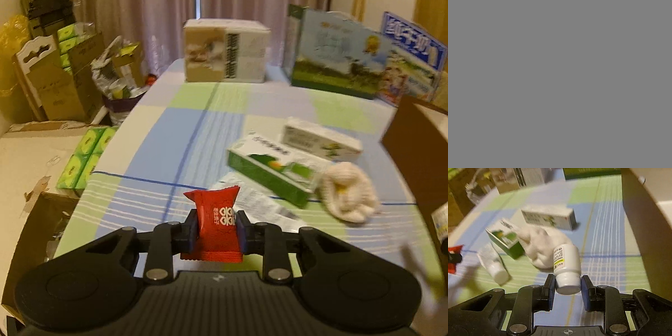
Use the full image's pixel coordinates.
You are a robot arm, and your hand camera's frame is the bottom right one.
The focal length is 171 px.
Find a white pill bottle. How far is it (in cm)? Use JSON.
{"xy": [566, 261], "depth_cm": 13.7}
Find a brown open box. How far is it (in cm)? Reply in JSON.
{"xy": [648, 222], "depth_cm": 19.8}
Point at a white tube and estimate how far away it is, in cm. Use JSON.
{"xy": [495, 263], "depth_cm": 28.8}
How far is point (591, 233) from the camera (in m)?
0.334
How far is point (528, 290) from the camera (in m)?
0.091
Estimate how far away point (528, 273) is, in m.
0.289
